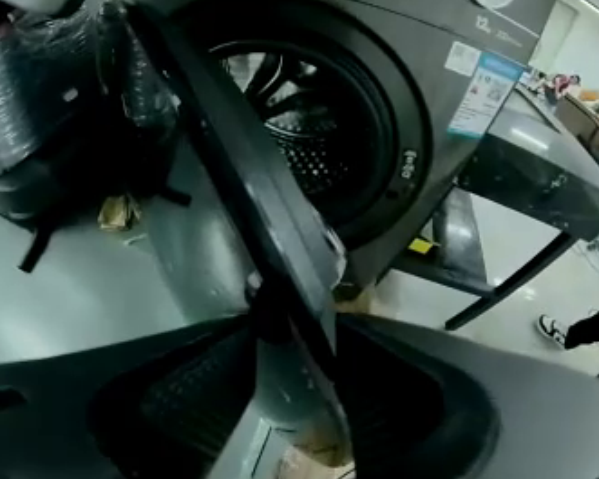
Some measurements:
Between the black bag seen at 64,140 and the surface at 480,100, the lens is nearest to the surface at 480,100.
The vector from the surface at 464,315 to the black bag seen at 64,140 has a length of 1535 millimeters.
Of the surface at 464,315 and the surface at 382,176, the camera is farther from the surface at 464,315.
Of the surface at 529,262 and the surface at 370,107, the one in front from the camera's view is the surface at 370,107.
The Euclidean distance from the surface at 370,107 to the surface at 529,262 measures 787 millimeters.
The z-distance from the camera to the surface at 95,331 is 633 millimeters.
The depth of the surface at 118,329 is 655 millimeters.
The distance of the surface at 118,329 from the surface at 480,100 is about 898 millimeters.
